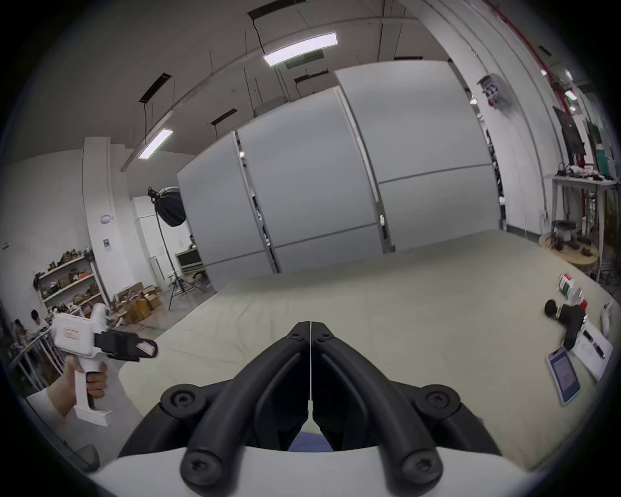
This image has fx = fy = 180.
[request] How much further from the lens than the spot at pixel (381, 333) is the spot at pixel (169, 310)?
[reply] 6.9 feet.
[request] From the camera, how far is the spot at pixel (185, 302)?
[reply] 9.1 feet.
[request] If I'm looking through this camera, how far away is the spot at pixel (447, 186)?
[reply] 3.8 feet.
